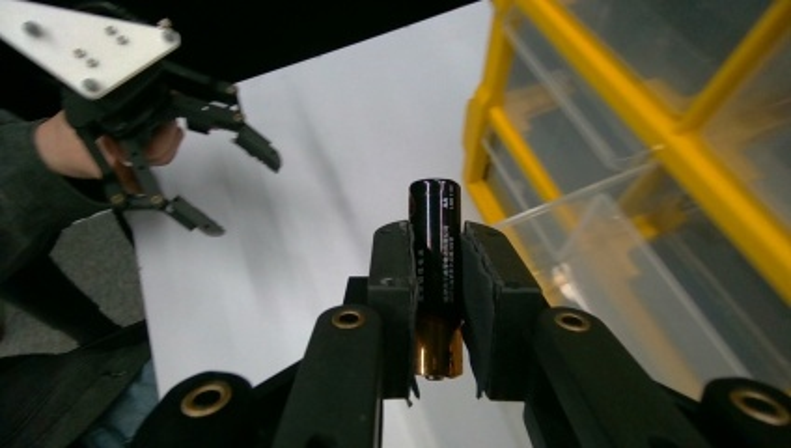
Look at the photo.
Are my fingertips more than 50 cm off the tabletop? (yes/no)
no
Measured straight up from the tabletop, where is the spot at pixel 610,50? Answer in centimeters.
Its height is 21.9 cm.
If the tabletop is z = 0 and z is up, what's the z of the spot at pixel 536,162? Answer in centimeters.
Its height is 12.1 cm.
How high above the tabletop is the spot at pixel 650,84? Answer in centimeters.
Its height is 22.0 cm.
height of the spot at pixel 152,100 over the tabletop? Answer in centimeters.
Its height is 15.7 cm.
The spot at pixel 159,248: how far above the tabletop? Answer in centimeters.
Its height is 0.0 cm.
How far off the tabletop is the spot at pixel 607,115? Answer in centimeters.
Its height is 19.9 cm.
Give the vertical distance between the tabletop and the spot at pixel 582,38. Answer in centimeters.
Its height is 21.6 cm.
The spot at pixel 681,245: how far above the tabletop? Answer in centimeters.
It's 11.6 cm up.
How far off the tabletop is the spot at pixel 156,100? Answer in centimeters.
Its height is 15.7 cm.
